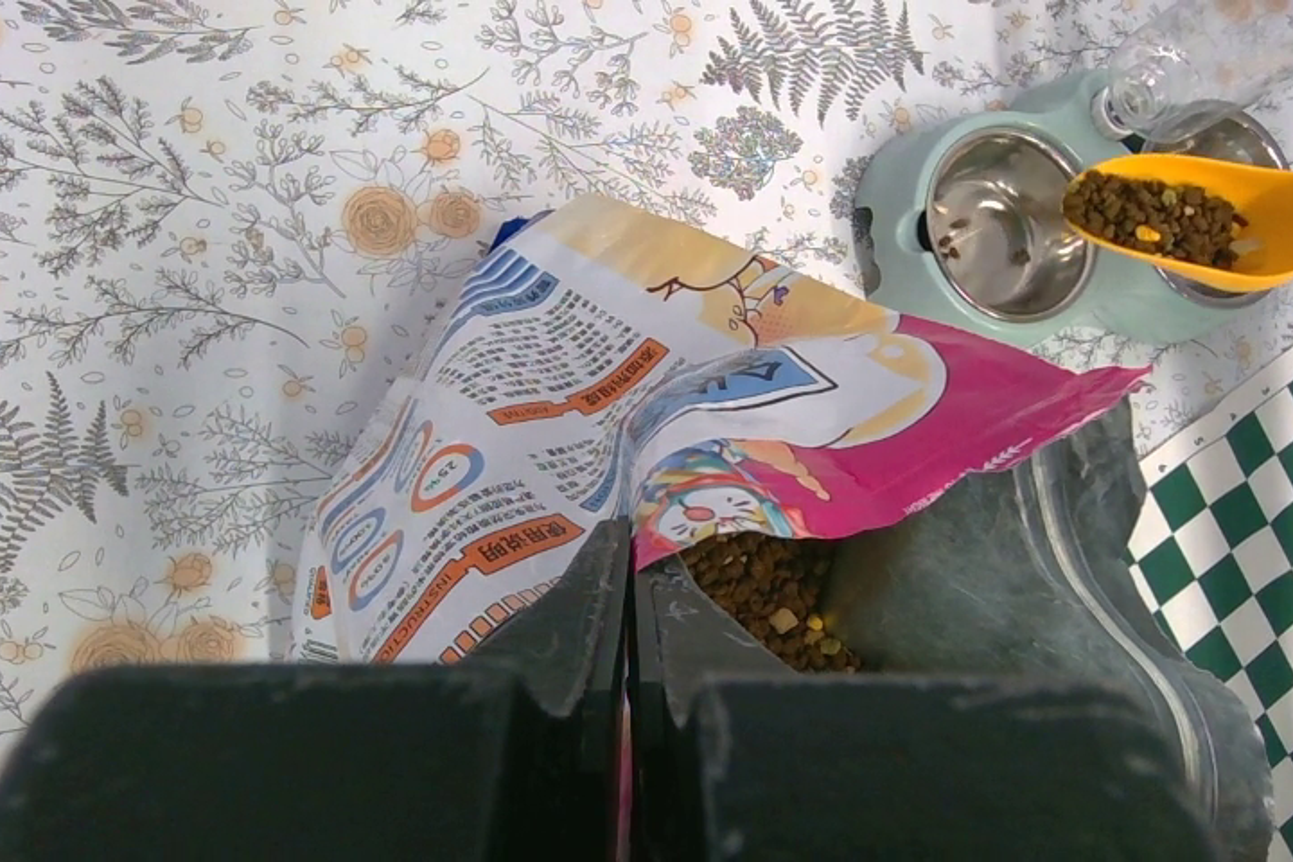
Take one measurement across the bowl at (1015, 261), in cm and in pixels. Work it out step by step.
True span ~ 11.7 cm
Edge pixels: (987, 127), (1019, 320)
Span in the image = sqrt((1019 - 987)**2 + (320 - 127)**2) = 196 px
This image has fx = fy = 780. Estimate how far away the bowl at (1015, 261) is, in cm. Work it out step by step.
Distance = focal length * true span / span in the image = 780 * 11.7 / 196 = 46.6 cm
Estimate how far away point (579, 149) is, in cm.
45.2
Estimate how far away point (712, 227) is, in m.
0.467
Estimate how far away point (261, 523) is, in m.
0.403
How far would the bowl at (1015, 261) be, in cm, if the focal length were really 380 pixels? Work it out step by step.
Distance = focal length * true span / span in the image = 380 * 11.7 / 196 = 22.7 cm
